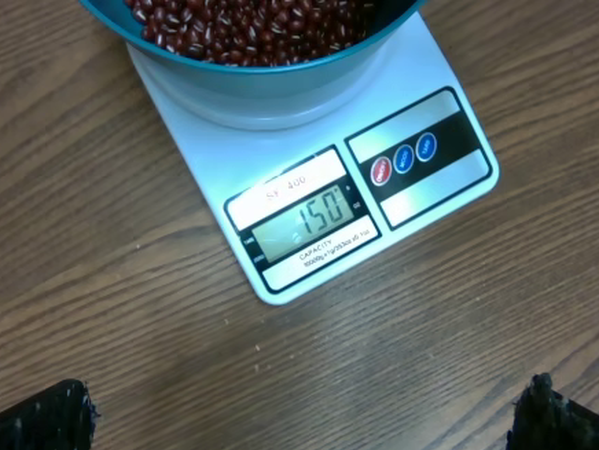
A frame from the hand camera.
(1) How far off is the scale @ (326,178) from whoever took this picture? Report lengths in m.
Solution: 0.237 meters
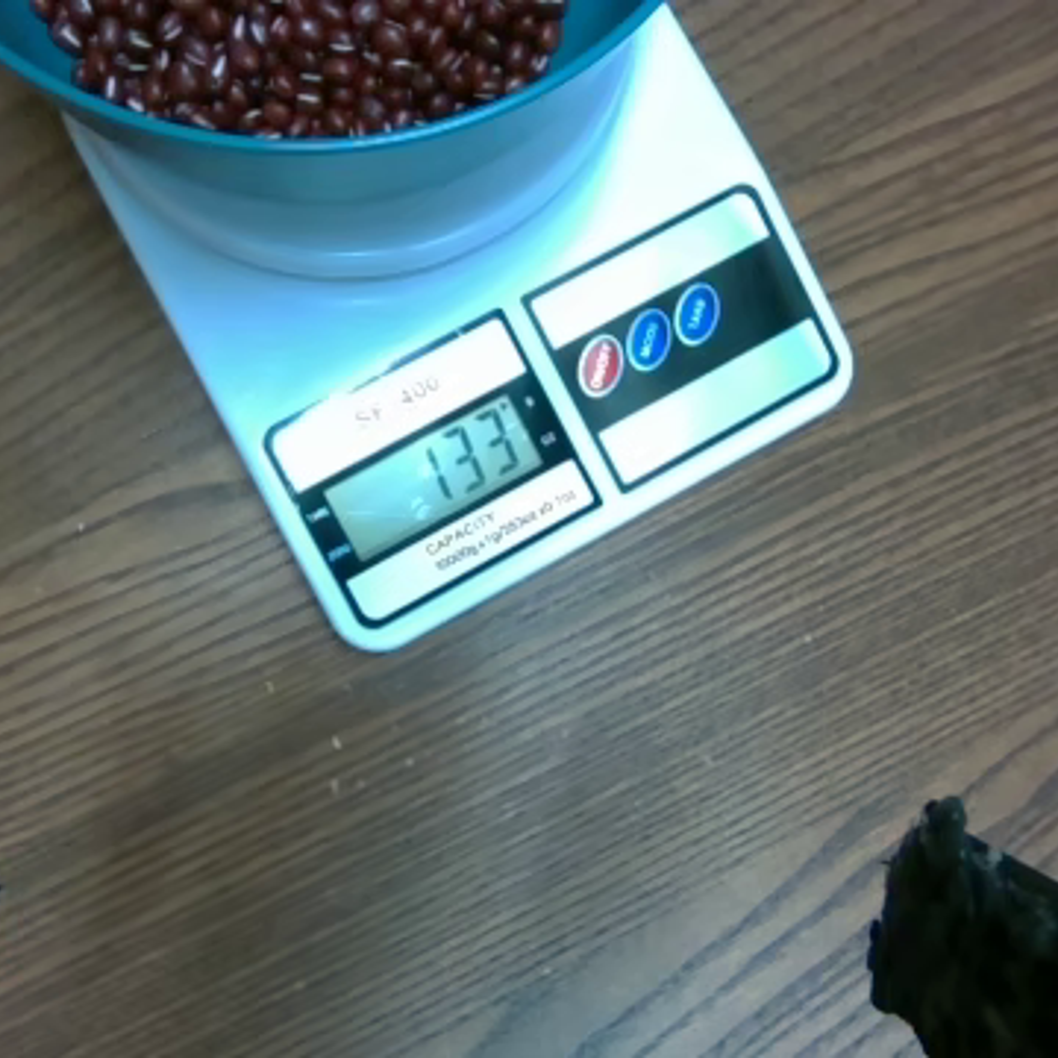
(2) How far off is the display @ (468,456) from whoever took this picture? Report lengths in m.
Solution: 0.237 meters
